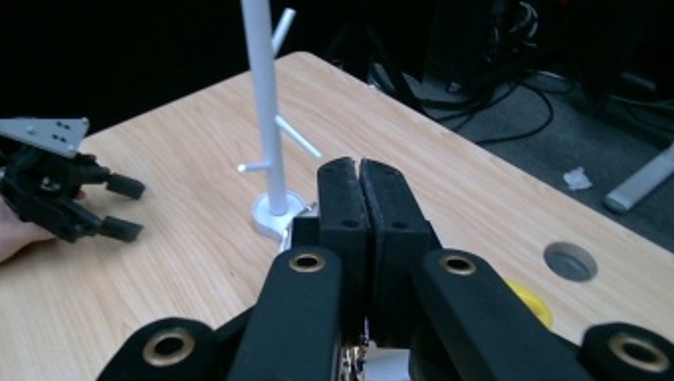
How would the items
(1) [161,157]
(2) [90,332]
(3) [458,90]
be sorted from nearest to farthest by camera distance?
(2) [90,332] < (1) [161,157] < (3) [458,90]

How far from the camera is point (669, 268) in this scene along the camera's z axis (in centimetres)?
43.4

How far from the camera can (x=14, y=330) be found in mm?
388

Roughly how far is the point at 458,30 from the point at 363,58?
0.367 metres

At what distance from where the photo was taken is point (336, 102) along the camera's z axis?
649 mm

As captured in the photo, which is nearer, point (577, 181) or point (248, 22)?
point (248, 22)

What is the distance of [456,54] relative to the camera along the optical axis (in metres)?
1.682

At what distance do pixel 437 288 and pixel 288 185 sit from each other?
0.462 metres

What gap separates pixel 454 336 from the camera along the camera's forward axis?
6.2 centimetres

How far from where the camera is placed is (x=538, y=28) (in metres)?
1.835

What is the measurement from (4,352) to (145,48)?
100.6 centimetres

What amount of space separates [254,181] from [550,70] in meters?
1.863

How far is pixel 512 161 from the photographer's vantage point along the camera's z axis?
153.5 cm

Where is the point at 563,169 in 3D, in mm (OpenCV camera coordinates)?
(776, -72, 1500)

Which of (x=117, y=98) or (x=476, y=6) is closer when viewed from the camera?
(x=117, y=98)

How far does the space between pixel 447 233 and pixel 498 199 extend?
0.085 m

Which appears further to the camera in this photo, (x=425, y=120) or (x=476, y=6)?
(x=476, y=6)

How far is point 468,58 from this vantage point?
1660 mm

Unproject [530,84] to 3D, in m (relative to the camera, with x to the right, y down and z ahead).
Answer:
(0.833, -0.460, 1.878)

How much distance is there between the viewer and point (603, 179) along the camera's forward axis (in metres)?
1.468

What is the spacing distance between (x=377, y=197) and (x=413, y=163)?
46.5 cm

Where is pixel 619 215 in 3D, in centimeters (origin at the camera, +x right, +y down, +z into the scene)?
(87.0, 7.6, 135.7)

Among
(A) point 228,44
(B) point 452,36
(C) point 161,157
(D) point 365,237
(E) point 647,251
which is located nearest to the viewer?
(D) point 365,237
